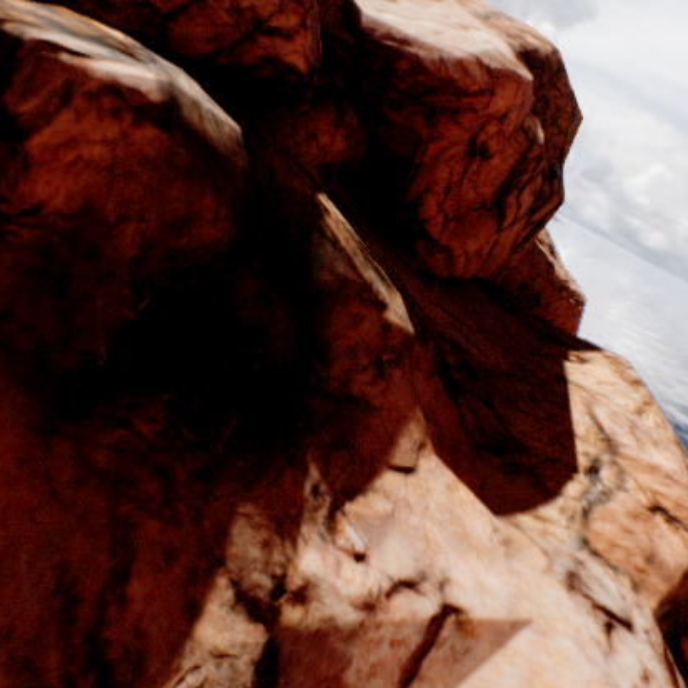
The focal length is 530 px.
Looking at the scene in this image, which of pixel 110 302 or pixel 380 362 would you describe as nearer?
pixel 110 302

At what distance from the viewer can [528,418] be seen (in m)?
11.9

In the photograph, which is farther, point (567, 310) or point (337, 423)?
point (567, 310)

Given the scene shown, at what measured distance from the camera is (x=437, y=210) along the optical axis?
13601mm

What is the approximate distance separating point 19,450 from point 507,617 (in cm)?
706

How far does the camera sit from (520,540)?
9.53 metres

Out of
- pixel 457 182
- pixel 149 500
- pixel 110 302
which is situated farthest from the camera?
pixel 457 182

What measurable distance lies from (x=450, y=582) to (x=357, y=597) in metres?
1.65

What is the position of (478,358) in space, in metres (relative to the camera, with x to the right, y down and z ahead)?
(3.06, 0.28, 12.12)

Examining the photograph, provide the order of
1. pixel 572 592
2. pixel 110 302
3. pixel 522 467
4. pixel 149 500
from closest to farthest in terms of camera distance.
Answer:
1. pixel 149 500
2. pixel 110 302
3. pixel 572 592
4. pixel 522 467

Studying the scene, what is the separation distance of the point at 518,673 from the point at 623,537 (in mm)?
3839

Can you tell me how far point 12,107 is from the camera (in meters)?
5.69

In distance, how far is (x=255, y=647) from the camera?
253 inches

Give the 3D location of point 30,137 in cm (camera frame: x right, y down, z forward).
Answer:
(-351, -234, 578)

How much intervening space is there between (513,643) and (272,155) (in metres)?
8.27

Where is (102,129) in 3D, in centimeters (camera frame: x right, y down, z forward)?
(-278, -249, 592)

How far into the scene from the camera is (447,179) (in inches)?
533

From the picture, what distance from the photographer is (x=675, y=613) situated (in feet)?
33.0

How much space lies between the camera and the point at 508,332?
14.6 m

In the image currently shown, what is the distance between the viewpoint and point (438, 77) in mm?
11100

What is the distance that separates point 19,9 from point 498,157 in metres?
11.8

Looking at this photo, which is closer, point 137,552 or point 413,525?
point 137,552

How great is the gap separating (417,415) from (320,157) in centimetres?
568
